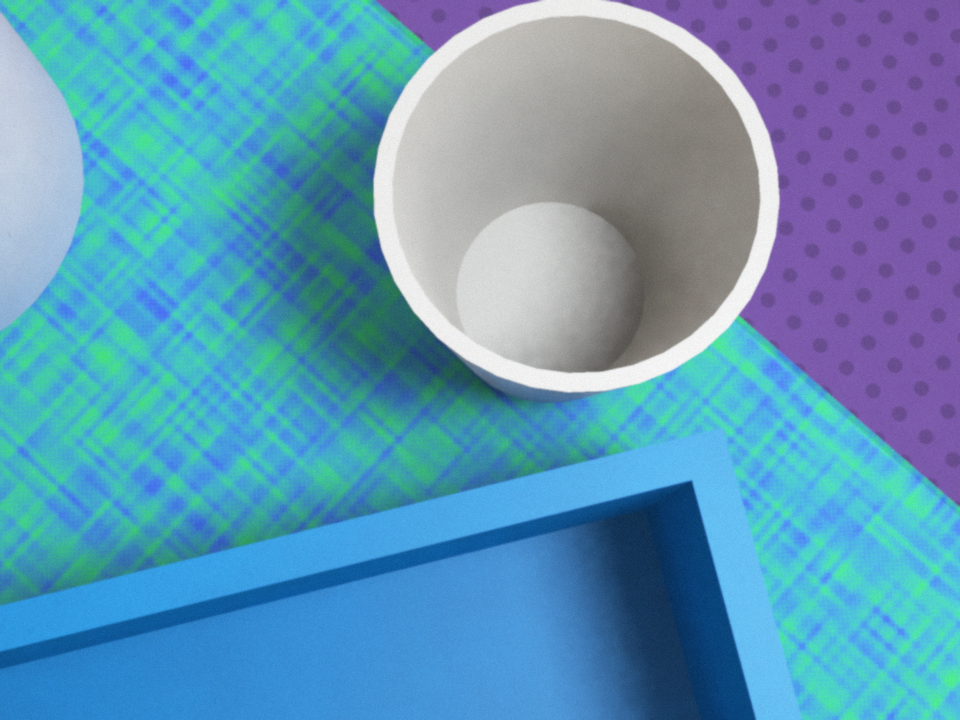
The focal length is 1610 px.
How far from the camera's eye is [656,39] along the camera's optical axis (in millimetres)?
268

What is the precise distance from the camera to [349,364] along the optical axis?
13.63 inches

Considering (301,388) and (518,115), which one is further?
(301,388)

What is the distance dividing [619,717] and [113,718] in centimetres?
10.4

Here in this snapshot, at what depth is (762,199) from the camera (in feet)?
0.861

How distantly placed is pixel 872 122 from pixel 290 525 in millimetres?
886

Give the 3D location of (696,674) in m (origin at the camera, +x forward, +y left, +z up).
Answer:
(0.321, -0.043, -0.063)

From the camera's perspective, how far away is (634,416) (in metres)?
0.345

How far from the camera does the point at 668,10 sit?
1.154 meters

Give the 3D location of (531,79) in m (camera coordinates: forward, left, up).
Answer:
(0.289, -0.009, 0.050)

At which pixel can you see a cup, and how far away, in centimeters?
(575, 197), 34.4 centimeters

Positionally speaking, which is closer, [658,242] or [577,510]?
[577,510]

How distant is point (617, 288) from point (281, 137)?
8.1 centimetres

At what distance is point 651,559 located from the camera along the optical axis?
337 mm

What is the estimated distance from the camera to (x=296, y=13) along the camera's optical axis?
0.359 meters

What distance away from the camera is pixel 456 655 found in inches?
13.14

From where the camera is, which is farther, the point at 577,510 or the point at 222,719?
the point at 222,719

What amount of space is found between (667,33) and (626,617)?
12.8 centimetres
